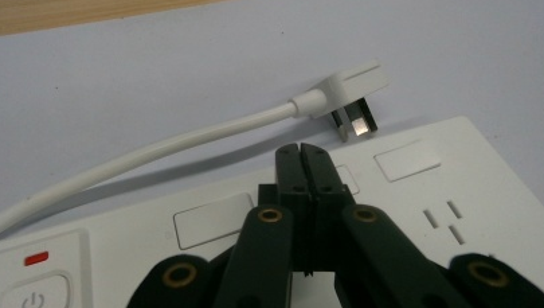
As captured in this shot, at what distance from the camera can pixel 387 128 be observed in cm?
17.4

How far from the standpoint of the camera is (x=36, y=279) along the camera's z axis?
0.091 m

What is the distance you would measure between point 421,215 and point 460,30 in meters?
0.195

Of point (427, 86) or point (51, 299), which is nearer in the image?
point (51, 299)

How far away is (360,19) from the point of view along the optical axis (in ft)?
0.750

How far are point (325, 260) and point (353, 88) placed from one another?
9.1 cm

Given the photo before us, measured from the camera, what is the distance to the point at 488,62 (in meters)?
0.218

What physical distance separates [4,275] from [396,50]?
0.243m

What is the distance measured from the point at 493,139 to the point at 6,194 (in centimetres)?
26.2

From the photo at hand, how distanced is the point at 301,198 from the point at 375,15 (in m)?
0.212

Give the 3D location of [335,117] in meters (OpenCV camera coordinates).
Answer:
(0.035, -0.020, 0.161)

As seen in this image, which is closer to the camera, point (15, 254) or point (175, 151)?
point (15, 254)

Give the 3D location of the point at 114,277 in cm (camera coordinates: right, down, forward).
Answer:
(-5.2, 4.1, 9.5)

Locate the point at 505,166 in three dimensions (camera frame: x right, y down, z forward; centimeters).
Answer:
(11.0, 0.6, 13.7)

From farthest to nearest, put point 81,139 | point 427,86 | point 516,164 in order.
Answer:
point 427,86
point 516,164
point 81,139

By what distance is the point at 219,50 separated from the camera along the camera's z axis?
193mm

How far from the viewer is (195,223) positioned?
0.106m

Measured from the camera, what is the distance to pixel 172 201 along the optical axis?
0.363 ft

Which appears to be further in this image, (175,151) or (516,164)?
(516,164)

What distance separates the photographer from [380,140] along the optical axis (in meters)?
0.137

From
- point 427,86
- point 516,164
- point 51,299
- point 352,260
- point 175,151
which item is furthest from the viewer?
point 427,86

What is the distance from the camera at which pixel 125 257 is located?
0.098 m

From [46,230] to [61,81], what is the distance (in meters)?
0.105
